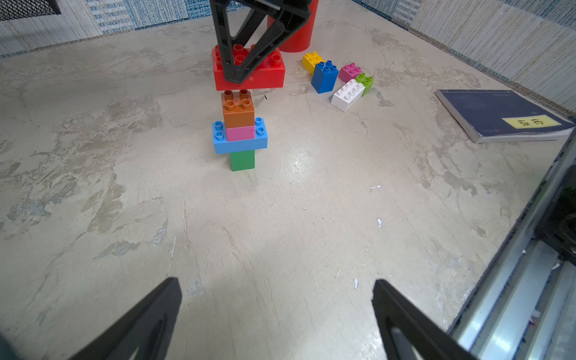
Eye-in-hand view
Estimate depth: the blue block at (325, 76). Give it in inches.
I'd say 14.1 inches.
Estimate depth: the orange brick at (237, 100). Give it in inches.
I'd say 8.0 inches.
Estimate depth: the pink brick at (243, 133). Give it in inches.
I'd say 8.5 inches.
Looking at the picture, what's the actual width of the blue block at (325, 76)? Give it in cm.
I'd put it at 4.1 centimetres.
